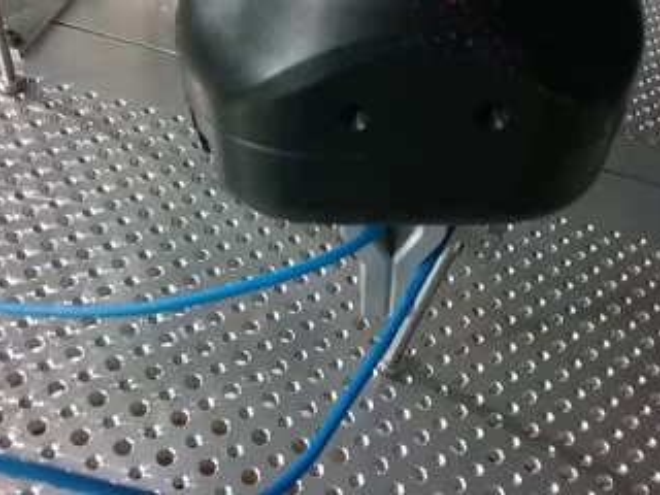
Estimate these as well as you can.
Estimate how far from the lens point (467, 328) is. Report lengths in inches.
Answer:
14.6
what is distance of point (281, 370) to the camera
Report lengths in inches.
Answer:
13.3
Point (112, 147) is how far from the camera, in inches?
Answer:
16.2
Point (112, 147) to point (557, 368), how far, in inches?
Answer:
12.2
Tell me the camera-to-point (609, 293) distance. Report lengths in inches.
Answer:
16.1
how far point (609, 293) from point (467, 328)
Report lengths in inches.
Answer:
4.4
